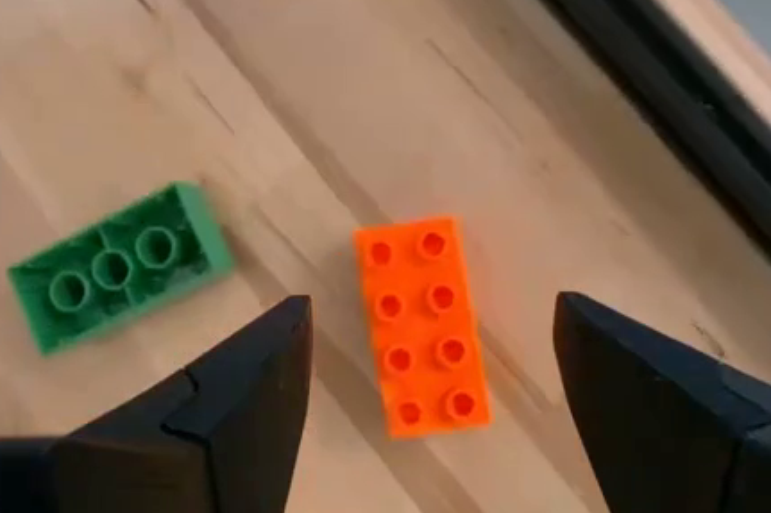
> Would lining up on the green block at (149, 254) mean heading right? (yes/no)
no
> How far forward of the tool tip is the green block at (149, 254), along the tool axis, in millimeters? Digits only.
75
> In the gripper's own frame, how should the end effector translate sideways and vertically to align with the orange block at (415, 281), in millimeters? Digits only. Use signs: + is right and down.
[-1, 25]
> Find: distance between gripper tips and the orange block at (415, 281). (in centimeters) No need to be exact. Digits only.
7
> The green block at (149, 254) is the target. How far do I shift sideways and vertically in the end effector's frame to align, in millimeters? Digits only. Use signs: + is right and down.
[-87, 22]
